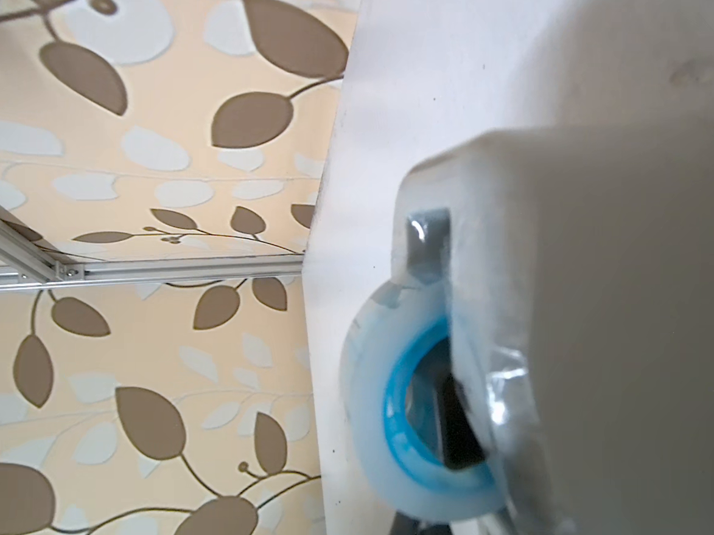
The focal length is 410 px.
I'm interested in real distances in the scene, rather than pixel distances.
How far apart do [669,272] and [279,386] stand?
84.0 centimetres

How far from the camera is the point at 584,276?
0.054m

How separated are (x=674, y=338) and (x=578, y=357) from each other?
0.018m

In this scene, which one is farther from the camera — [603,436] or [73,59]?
[73,59]

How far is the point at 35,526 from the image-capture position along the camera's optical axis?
71.4 centimetres

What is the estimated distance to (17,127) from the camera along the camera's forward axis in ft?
1.533

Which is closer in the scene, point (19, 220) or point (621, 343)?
point (621, 343)

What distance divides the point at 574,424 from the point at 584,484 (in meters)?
0.010

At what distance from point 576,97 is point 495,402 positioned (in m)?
0.083

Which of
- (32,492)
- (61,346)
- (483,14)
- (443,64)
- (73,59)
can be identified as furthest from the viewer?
(61,346)

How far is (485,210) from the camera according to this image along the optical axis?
58 mm

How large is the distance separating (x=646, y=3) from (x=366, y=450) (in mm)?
103

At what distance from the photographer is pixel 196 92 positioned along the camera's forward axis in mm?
435

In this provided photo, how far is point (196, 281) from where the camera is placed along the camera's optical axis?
87.1 centimetres

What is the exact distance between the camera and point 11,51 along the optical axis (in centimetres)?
38.3

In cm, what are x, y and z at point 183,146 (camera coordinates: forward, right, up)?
(51.3, -19.2, 12.9)

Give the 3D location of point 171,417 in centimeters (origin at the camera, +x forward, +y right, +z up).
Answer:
(79.2, -32.6, -25.9)

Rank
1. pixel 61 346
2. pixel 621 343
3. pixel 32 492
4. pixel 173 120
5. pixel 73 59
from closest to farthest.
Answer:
pixel 621 343 → pixel 73 59 → pixel 173 120 → pixel 32 492 → pixel 61 346

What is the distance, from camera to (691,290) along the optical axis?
5.6 cm

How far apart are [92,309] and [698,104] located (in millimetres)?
929

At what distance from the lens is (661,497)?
0.060m

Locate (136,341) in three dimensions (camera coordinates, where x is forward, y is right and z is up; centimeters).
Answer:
(81.9, -39.5, -13.0)

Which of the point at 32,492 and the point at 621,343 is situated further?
the point at 32,492
